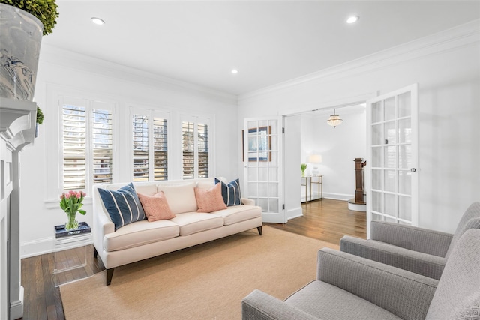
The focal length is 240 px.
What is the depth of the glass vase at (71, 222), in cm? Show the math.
Opposite edges: (71, 212), (71, 230)
Real size: about 20.5 cm
Size in pixels = 230 - 212 = 18 px
Distance from the camera = focal length * real size / size in pixels = 240 * 20.5 / 18 = 273.3 cm
